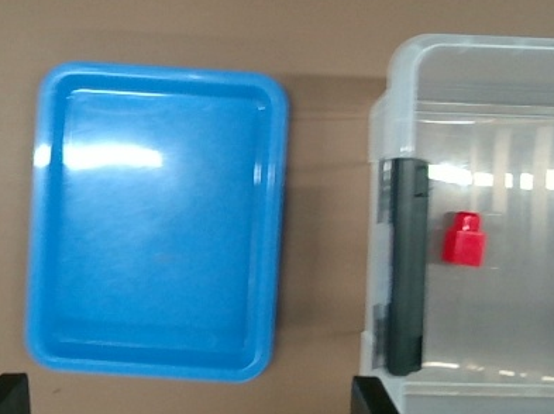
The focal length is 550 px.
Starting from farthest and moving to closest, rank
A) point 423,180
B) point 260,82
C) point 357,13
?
point 357,13, point 260,82, point 423,180

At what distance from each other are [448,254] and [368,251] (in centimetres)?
8.4

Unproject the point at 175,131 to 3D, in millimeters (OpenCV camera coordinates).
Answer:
(-113, -84, 598)

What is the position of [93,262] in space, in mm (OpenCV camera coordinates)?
(-204, 62, 593)

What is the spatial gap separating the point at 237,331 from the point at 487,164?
336mm

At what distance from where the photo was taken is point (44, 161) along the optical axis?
0.563m

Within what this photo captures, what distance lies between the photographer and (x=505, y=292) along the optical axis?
641 mm

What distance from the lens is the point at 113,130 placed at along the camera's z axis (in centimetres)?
59.1

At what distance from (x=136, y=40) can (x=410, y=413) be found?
1.686ft

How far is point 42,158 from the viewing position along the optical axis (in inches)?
22.14

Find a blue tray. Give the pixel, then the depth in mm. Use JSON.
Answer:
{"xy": [157, 238], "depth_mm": 600}

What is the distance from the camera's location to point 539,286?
0.645 m

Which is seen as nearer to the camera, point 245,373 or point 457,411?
point 245,373

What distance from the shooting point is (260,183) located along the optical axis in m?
0.606

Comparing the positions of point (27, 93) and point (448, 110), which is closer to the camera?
point (27, 93)

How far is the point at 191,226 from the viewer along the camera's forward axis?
604 mm

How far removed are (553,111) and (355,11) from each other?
0.816 feet

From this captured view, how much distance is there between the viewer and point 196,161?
1.975 feet
